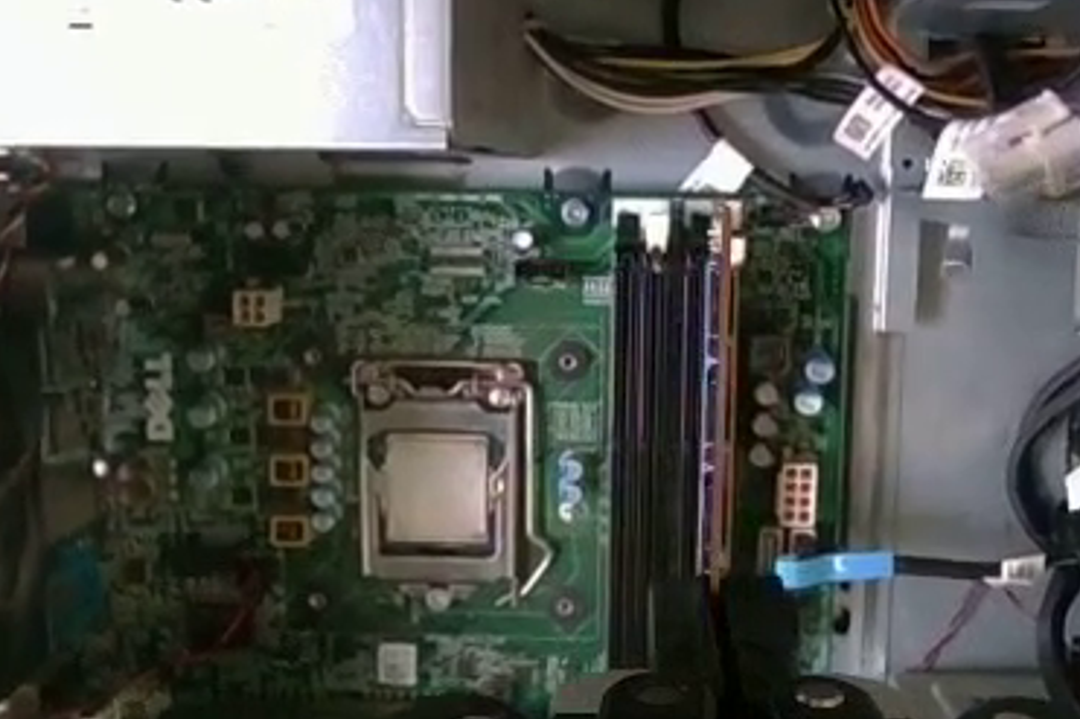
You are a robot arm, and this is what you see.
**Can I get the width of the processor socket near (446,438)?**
1.9 inches.

